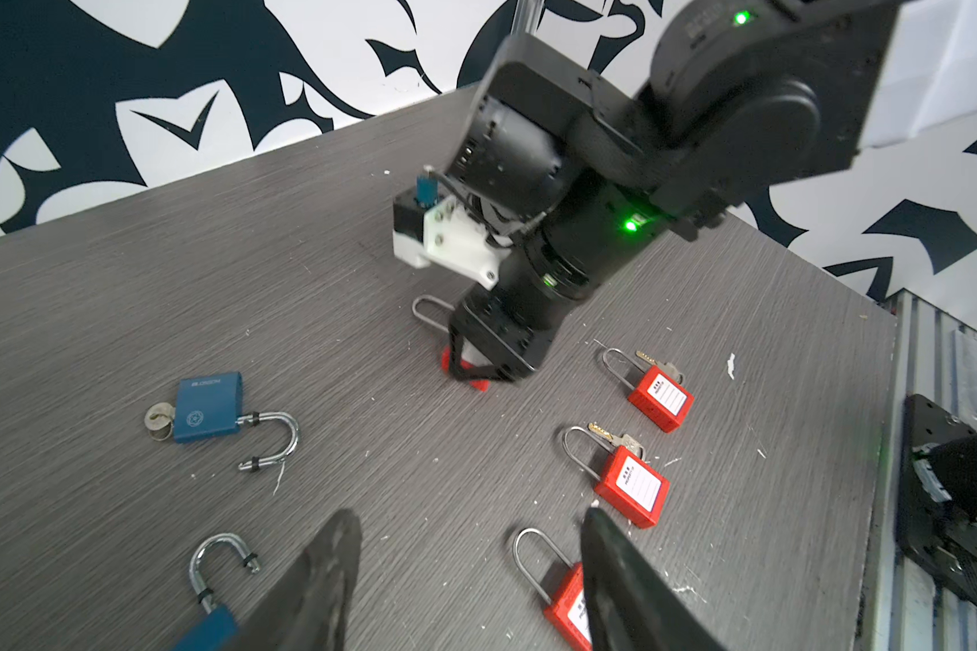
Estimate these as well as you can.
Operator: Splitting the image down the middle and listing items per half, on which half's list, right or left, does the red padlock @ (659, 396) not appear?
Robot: left
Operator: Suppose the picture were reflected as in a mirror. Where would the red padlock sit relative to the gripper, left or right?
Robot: left
